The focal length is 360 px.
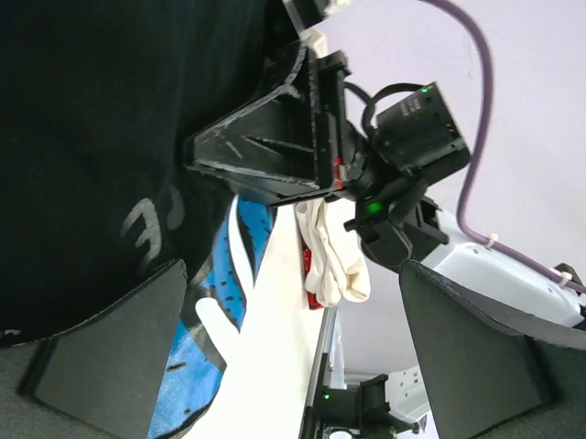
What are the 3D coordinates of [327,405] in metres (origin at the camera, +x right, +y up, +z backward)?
(0.066, -0.297, -0.604)

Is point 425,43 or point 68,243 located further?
point 425,43

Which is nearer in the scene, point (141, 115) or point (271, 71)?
point (141, 115)

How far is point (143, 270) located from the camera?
0.151 m

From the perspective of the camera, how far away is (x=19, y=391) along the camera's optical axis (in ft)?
0.207

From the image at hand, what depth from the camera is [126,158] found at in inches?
5.58

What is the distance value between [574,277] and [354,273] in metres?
0.275

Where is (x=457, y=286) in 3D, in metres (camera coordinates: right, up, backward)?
(0.052, -0.019, -0.112)

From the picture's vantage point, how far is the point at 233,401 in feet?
0.976

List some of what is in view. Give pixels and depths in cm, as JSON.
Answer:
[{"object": "cloth", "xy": [92, 137], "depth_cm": 12.7}]

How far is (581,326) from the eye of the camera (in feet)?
1.152

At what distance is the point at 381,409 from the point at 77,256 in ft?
1.838

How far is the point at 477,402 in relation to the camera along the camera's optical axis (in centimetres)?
8.6

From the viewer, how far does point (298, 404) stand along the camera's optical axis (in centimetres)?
51.2

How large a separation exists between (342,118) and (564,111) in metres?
0.604

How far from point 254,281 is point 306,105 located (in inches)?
4.74

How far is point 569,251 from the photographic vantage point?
0.726 meters

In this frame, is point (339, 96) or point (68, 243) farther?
point (339, 96)
